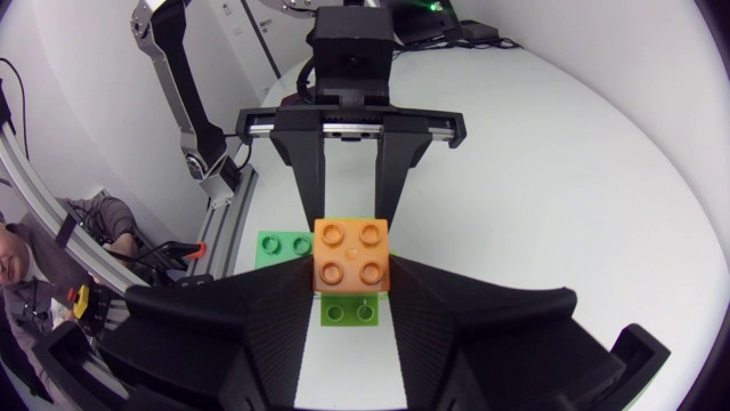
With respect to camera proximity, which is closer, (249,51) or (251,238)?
(251,238)

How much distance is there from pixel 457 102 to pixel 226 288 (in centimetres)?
58.4

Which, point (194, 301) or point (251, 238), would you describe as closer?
point (194, 301)

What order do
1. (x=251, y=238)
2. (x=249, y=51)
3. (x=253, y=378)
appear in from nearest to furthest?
(x=253, y=378)
(x=251, y=238)
(x=249, y=51)

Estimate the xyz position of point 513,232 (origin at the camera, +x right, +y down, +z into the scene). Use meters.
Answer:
(0.200, 0.051, 0.282)

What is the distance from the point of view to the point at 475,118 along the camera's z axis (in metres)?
0.466

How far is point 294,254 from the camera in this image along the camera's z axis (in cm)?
12.8

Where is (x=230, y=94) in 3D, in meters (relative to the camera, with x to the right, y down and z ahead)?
(-1.192, -0.939, 2.160)

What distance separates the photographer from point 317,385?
22.7 centimetres

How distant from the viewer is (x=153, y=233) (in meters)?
1.138

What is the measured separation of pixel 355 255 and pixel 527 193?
31.9cm

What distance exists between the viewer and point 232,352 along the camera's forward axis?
34mm

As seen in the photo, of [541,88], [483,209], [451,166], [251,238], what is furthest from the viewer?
[541,88]

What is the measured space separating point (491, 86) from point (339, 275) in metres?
0.623

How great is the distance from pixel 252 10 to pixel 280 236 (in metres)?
2.860

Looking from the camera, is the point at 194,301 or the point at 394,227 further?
the point at 394,227

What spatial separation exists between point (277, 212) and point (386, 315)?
0.888 feet

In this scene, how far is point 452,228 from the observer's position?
12.60 inches

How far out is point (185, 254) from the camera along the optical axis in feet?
1.212

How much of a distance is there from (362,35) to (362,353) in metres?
0.285

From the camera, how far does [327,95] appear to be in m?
0.154

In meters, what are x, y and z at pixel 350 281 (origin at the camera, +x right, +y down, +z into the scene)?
(-0.002, 0.038, 0.106)

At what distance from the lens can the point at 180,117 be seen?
342 millimetres
